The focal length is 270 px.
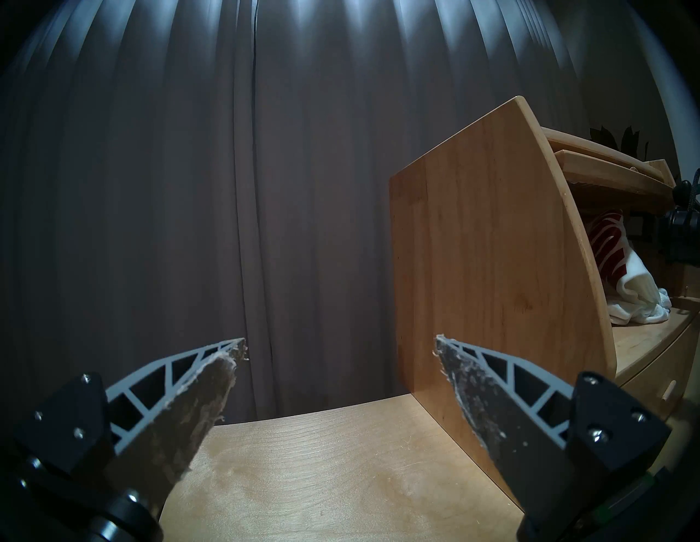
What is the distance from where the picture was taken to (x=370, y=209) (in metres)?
1.024

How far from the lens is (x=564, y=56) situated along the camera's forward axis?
4.053ft

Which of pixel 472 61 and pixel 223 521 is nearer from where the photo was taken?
pixel 223 521

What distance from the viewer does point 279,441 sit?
348 mm

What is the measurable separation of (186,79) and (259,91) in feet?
0.895

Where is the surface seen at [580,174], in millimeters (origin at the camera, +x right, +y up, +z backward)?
(197, 80, -191)

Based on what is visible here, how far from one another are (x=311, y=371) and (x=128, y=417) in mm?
1000

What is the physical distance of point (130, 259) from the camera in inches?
32.17

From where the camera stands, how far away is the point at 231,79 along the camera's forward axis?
2.783ft

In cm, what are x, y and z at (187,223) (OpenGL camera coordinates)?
(-53.3, 15.5, -85.4)

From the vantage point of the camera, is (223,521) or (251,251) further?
(251,251)

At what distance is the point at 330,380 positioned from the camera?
1.006 m

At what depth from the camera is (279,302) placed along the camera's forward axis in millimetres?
952

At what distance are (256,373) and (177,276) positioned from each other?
17.29 inches

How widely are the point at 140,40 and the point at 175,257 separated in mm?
901

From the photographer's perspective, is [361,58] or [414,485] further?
[361,58]

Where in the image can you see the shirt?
(621, 276)

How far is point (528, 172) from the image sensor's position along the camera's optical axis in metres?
0.200
